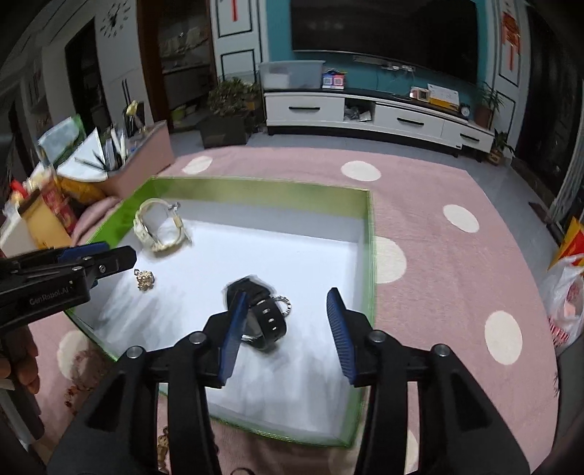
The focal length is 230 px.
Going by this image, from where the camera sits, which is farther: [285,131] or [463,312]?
[285,131]

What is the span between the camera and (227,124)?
1498mm

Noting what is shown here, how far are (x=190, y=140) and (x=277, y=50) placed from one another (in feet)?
3.827

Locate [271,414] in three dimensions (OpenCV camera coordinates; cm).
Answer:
(-1.3, 13.4, 13.0)

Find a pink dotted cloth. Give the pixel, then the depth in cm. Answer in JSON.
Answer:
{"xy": [438, 255], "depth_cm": 23.1}

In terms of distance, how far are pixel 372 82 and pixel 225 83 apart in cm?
123.8

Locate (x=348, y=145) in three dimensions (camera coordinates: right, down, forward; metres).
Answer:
(0.438, -0.667, 1.510)

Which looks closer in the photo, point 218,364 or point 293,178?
point 218,364

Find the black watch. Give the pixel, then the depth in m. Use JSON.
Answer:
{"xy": [261, 315], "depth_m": 0.132}

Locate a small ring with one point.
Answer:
[284,304]

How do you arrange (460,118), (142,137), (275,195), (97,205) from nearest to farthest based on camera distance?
1. (275,195)
2. (97,205)
3. (142,137)
4. (460,118)

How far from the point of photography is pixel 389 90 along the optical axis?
1483mm

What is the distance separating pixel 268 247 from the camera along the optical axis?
0.829 feet

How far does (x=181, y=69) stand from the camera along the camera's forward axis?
2206mm

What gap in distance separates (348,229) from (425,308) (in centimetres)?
11.9

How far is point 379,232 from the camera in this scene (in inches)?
10.37

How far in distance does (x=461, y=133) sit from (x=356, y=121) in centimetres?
94.5

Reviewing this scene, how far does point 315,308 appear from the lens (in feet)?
0.645

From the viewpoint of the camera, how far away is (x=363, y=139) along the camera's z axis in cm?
161.1

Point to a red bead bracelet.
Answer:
[79,368]

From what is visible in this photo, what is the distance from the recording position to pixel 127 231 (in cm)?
22.8
